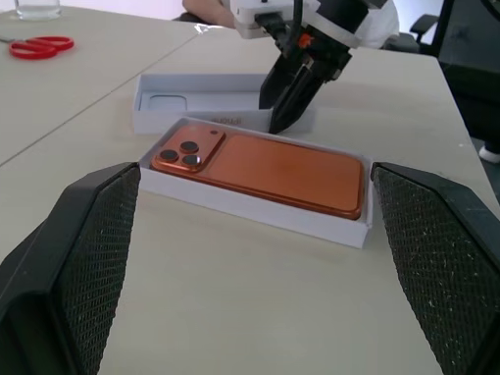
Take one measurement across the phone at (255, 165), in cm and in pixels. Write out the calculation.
True span ≈ 15.5 cm
Opposite edges: (164, 144), (363, 190)
Apparent span = √((363 − 164)² + (190 − 144)²) = 204 px
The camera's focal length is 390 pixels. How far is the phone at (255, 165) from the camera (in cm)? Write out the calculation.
Depth = focal length × true span ÷ apparent span = 390 × 15.5 ÷ 204 = 29.6 cm
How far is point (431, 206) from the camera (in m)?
0.076
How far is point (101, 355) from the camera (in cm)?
7.4
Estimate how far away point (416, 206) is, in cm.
8.2
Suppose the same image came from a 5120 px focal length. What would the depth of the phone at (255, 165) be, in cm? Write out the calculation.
Depth = focal length × true span ÷ apparent span = 5120 × 15.5 ÷ 204 = 389.0 cm
